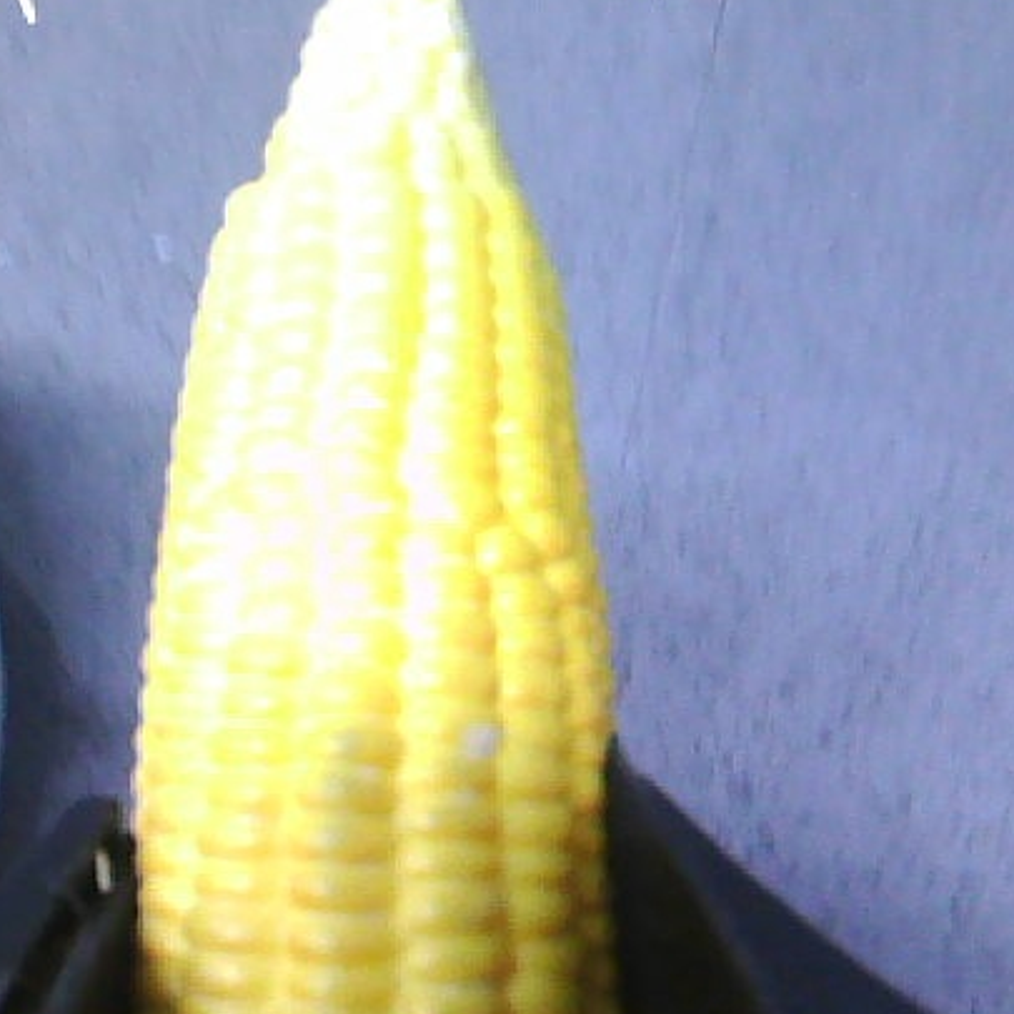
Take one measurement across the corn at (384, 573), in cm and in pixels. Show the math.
Physical span: about 3.6 cm
Opposite edges: (158, 573), (597, 573)
Span in the image = 597 - 158 = 439 px
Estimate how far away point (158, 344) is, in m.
0.381
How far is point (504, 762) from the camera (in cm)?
8.8
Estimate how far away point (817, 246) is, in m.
0.375
